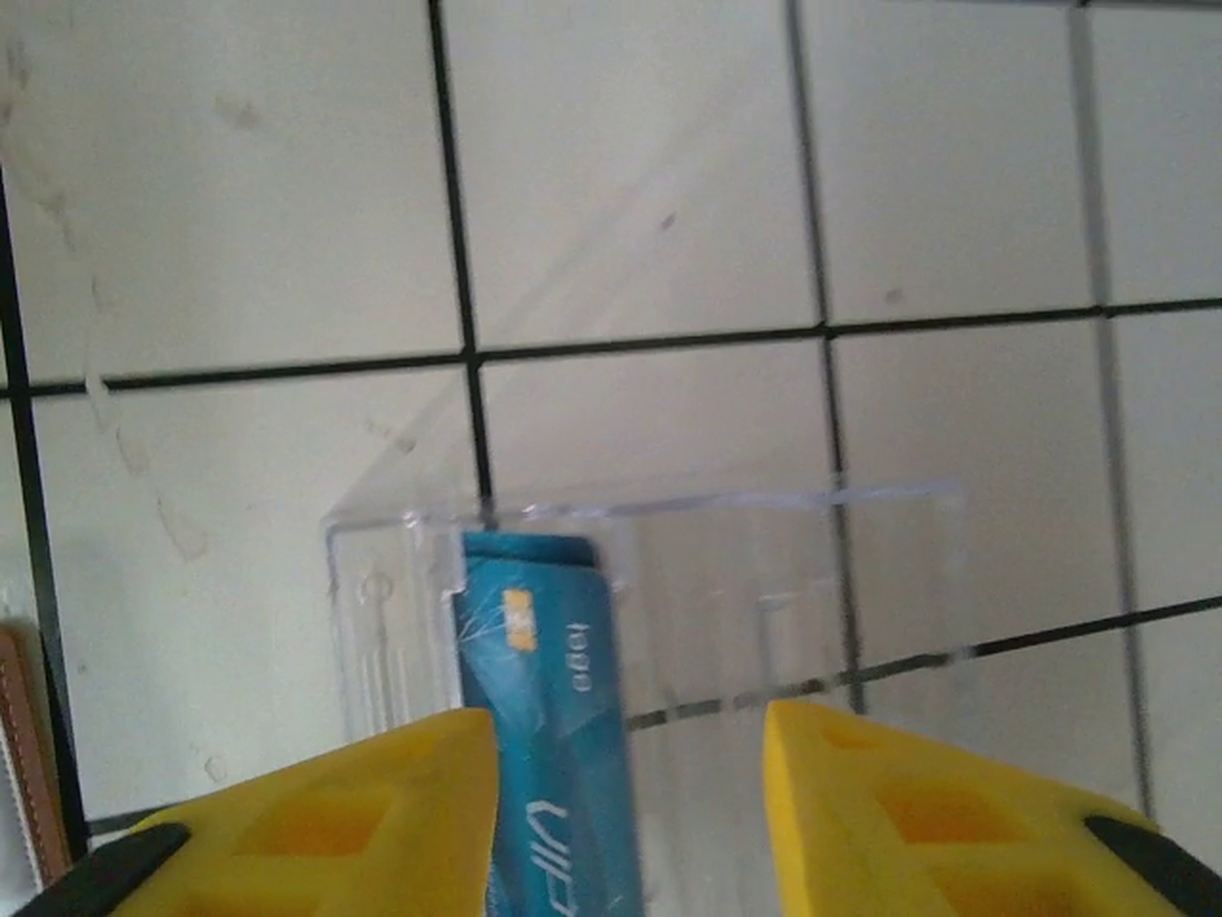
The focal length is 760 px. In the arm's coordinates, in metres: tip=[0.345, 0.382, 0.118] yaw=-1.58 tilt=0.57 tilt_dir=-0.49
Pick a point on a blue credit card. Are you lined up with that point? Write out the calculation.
Blue credit card: at (531, 612)
Where the gripper would land: (565, 679)
Error right in the picture ≈ -0.005 m
Error up in the picture ≈ 0.010 m
Picture right, in the arm's axes = (cos(yaw), sin(yaw)) = (cos(-1.58), sin(-1.58)) = (-0.009, -1.000)
Picture up, in the arm's axes = (-sin(yaw), cos(yaw)) = (1.000, -0.009)
Move = error right · picture right + error up · picture up = -0.005 · (-0.009, -1.000) + 0.010 · (1.000, -0.009) = (0.010, 0.005) m
New position = tip + move = (0.345, 0.382) + (0.010, 0.005) = (0.355, 0.387) m
Distance to move = √(0.010² + 0.005²) = 0.011 m
Lined up (within 0.02 m)? 0.011 < 0.02, so yes
